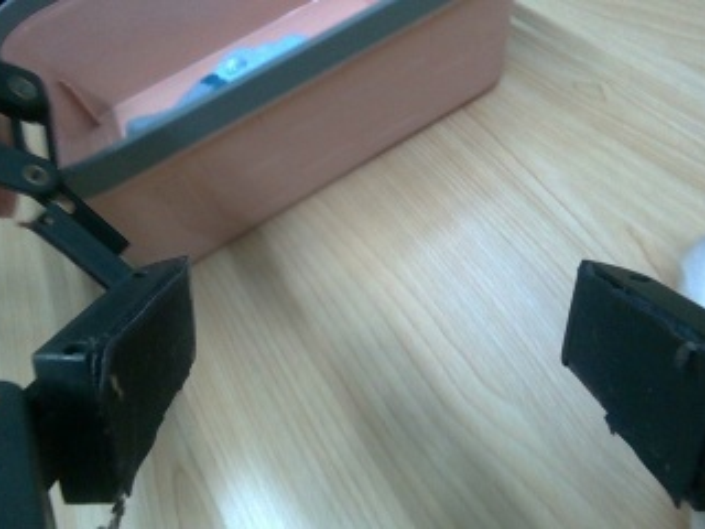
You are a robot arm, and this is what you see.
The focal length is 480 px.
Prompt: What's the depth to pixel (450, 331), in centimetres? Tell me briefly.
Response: The camera is separated from pixel (450, 331) by 21.1 cm.

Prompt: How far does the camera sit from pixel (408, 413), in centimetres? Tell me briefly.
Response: The range from the camera to pixel (408, 413) is 19.5 cm.

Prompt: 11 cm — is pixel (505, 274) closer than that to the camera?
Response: No

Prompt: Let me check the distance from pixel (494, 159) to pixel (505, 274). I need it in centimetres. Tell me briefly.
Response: The distance separating pixel (494, 159) and pixel (505, 274) is roughly 7.1 cm.

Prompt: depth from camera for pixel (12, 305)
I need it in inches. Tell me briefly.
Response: Pixel (12, 305) is at a depth of 10.4 in.

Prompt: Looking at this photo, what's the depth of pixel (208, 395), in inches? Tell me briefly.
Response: Looking through the camera, pixel (208, 395) is about 8.4 in away.

